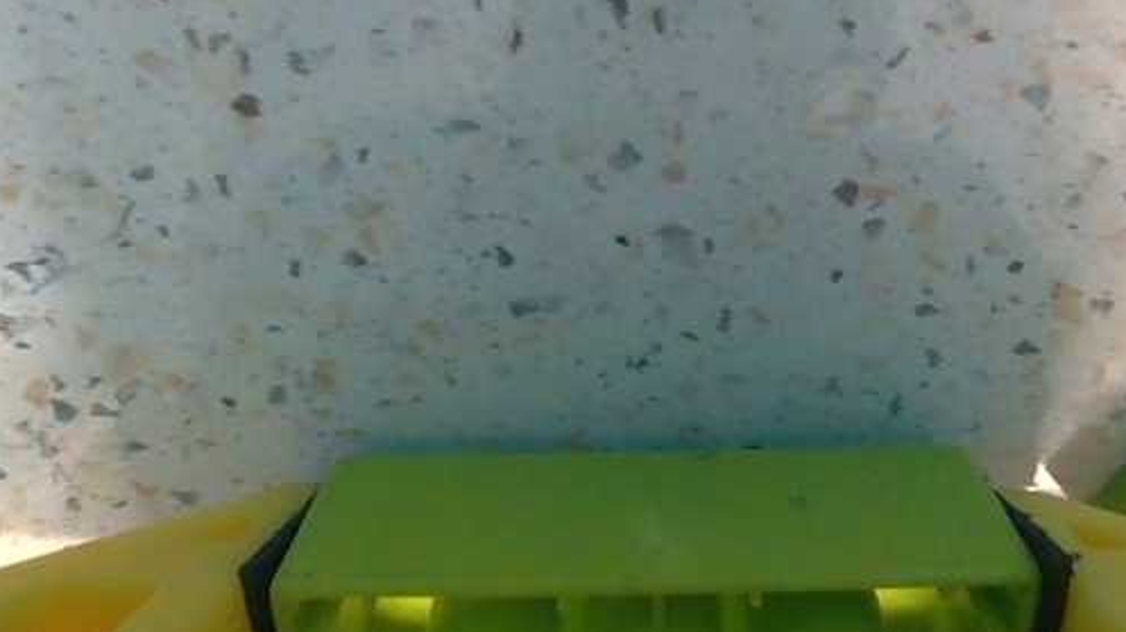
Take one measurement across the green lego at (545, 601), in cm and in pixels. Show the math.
Real size ≈ 6.6 cm
Endpoints: (273, 601), (1036, 601)
Size in the image = 1036 - 273 = 763 px
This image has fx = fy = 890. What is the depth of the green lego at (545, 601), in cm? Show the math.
Distance from the camera = focal length × real size / size in the image = 890 × 6.6 / 763 = 7.7 cm
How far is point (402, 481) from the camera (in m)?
0.08
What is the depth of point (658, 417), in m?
0.09
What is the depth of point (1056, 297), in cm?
9.0
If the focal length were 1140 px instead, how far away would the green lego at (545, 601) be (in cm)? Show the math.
Distance from the camera = focal length × real size / size in the image = 1140 × 6.6 / 763 = 9.9 cm
